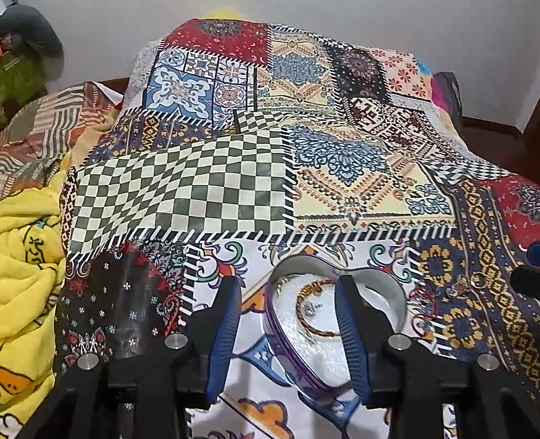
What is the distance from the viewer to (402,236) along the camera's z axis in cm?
26.5

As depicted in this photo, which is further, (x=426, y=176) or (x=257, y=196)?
(x=426, y=176)

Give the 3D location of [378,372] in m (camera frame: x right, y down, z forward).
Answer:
(0.026, 0.038, 0.065)

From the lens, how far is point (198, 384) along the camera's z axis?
0.218ft

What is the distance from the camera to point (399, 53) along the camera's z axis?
0.70 metres

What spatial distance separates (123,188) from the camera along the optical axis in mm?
310

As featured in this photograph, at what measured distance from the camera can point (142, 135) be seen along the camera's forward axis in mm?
443

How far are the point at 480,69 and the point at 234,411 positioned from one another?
2022 millimetres

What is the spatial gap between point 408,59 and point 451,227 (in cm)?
64.0

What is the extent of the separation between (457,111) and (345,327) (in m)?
1.65

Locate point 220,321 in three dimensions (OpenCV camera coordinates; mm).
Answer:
(-16, 33, 94)

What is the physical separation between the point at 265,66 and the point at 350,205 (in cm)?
46.7

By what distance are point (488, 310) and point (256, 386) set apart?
0.23m

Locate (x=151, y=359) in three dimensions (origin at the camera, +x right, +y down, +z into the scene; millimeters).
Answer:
(-34, 39, 74)

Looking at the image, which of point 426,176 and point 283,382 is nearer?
point 283,382

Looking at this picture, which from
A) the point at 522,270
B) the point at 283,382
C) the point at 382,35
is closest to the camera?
the point at 522,270

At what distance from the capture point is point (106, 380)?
65 mm

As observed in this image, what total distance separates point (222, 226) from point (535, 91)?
92.61 inches

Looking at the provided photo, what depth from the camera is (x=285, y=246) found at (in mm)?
263

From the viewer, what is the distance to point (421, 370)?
6.2 centimetres

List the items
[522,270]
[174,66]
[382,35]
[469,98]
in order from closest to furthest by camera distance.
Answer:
[522,270], [174,66], [382,35], [469,98]

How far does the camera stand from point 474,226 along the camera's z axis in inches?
10.90

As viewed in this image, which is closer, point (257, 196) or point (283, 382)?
point (283, 382)
